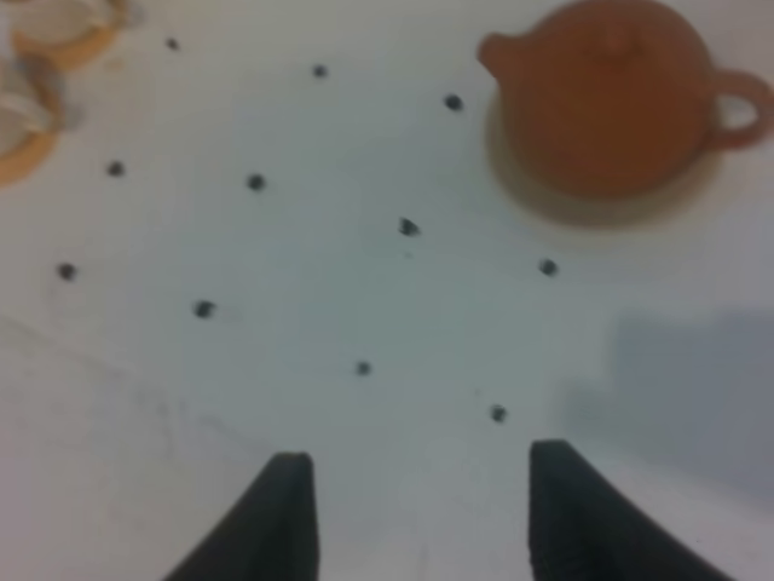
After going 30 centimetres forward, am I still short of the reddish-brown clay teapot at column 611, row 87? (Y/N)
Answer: N.
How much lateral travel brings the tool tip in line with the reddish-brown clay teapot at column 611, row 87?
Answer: Right by 3.5 inches.
